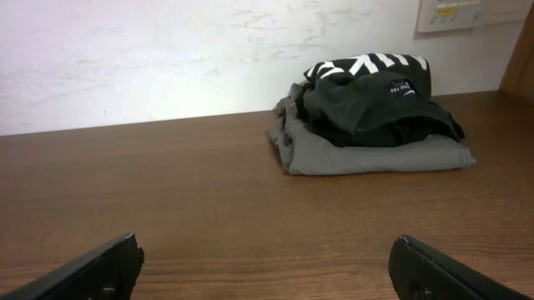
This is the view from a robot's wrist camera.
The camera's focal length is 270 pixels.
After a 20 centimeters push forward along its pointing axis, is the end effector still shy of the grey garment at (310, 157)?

Yes

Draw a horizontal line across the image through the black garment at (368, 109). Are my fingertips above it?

No

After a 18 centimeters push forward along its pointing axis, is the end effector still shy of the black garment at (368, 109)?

Yes

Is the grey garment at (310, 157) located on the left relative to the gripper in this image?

No

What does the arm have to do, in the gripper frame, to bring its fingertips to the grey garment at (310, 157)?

Right 6.4 centimeters, down 9.9 centimeters and forward 27.5 centimeters

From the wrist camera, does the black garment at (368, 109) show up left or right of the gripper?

right

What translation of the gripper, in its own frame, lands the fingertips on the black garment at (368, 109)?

Right 14.7 centimeters, down 3.8 centimeters and forward 30.7 centimeters

